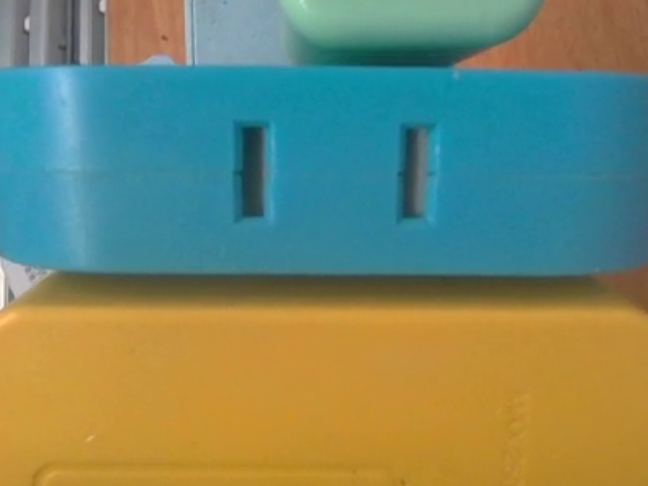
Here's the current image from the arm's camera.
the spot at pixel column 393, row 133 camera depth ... 0.052 meters
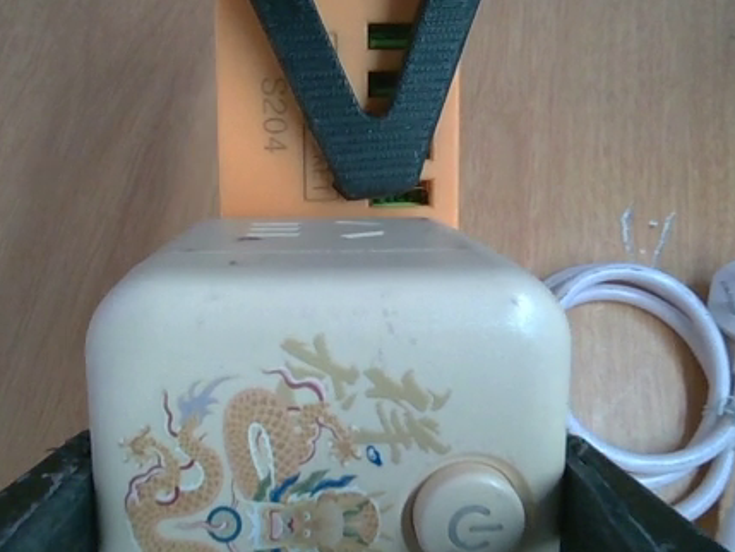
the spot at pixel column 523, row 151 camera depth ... 0.318 meters
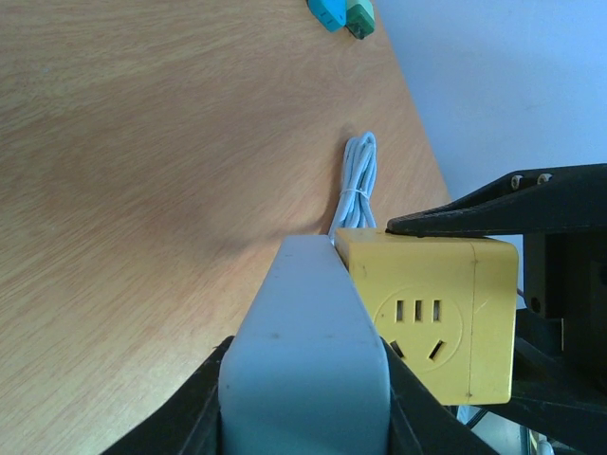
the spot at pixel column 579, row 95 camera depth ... 0.559 meters
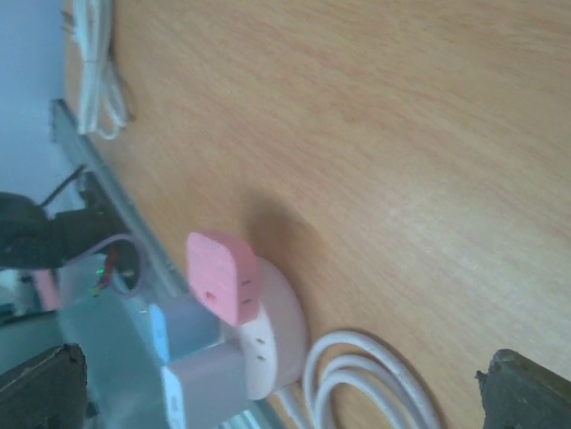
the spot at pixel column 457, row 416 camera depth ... 0.207 meters
